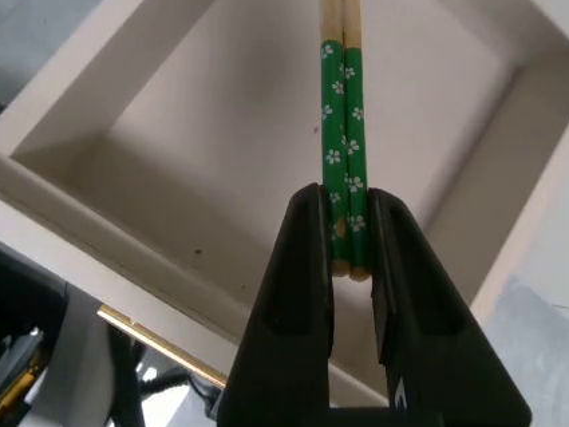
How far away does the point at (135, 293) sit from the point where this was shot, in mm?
280 mm from the camera.

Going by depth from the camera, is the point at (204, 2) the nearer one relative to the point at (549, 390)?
yes

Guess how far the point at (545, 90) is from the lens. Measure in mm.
401 mm or so.

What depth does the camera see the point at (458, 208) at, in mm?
I'd say 432 mm.

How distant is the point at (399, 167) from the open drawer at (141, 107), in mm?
Around 267 mm.

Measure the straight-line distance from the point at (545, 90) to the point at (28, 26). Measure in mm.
I'd say 789 mm.

